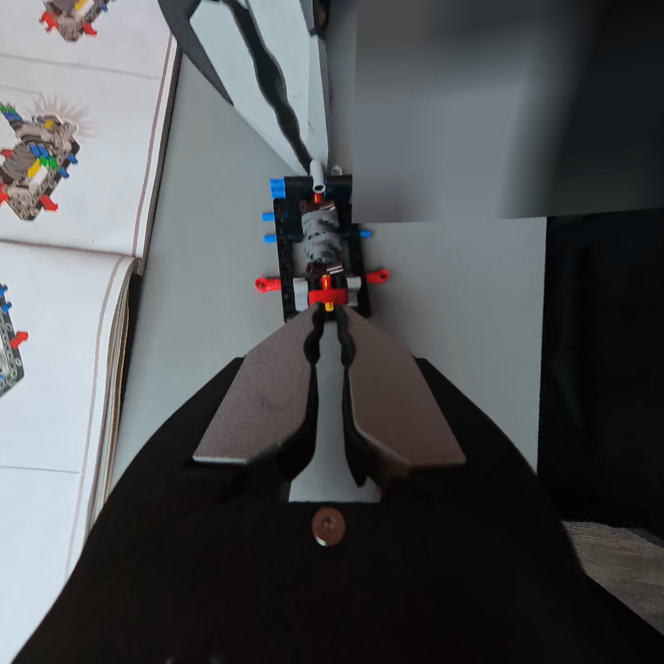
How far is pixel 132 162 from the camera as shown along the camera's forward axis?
0.182 metres

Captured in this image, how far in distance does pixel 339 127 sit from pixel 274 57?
0.074m

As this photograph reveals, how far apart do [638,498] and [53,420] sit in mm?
364

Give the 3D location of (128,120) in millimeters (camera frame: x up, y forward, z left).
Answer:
(141, 186, 136)

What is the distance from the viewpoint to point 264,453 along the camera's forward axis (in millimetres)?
66

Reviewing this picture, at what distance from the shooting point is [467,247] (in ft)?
0.679

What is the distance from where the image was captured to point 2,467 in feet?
0.491

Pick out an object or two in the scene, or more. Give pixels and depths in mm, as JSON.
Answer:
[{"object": "grey table", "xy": [215, 251], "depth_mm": 185}, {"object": "lego assembly", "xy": [320, 233], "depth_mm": 164}, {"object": "open instruction booklet", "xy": [72, 180], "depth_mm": 177}]

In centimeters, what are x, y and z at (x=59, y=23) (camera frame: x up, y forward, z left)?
(21.1, 19.0, 18.6)

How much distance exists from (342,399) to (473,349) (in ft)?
0.326

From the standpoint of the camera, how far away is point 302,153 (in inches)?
6.79

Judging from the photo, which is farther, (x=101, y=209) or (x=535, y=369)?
(x=535, y=369)

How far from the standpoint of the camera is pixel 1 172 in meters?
0.171

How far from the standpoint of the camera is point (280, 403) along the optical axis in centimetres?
7.9

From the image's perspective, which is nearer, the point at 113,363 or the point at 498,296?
the point at 113,363

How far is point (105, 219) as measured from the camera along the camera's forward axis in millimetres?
175

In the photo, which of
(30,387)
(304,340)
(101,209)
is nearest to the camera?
(304,340)

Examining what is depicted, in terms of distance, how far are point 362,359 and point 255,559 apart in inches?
2.39
